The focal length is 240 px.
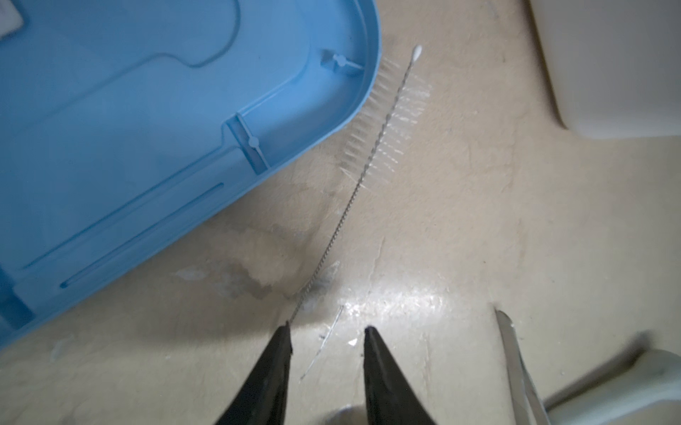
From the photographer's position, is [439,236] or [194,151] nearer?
[194,151]

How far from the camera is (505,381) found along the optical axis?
0.145m

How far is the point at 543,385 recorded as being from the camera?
0.495 feet

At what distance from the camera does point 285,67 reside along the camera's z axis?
10.0cm

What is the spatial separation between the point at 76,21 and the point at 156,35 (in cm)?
2.6

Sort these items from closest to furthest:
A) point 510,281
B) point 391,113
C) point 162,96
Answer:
1. point 162,96
2. point 391,113
3. point 510,281

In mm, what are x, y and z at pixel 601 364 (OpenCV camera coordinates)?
(182, 99, 158)

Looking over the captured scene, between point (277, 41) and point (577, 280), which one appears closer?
point (277, 41)

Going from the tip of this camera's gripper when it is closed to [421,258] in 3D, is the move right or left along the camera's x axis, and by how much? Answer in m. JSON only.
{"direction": "right", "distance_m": 0.051}

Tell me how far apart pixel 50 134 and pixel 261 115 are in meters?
0.076

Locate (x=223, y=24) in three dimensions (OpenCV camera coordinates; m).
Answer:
(-0.040, -0.067, 0.094)

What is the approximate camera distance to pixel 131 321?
10.5 cm

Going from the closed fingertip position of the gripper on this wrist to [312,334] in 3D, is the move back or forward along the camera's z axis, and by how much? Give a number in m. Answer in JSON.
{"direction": "forward", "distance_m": 0.026}

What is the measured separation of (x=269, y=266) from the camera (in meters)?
0.113

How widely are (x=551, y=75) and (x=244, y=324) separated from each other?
19.3 centimetres

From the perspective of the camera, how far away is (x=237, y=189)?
0.098 meters

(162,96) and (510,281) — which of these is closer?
(162,96)

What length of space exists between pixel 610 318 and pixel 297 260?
20.8 centimetres

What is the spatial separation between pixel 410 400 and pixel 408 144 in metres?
0.097

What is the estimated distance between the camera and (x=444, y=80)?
0.118 meters

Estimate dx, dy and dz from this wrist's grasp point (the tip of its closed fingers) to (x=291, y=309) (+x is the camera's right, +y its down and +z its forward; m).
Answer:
(-0.017, -0.003, 0.022)

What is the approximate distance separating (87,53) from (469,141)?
0.168m

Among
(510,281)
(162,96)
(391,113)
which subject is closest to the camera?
(162,96)

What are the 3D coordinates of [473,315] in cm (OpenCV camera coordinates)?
(8.4, 5.9, 13.6)

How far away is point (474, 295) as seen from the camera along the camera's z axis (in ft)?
0.442

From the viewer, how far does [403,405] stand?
6.1 cm

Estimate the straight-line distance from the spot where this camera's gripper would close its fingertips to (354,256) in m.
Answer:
0.040
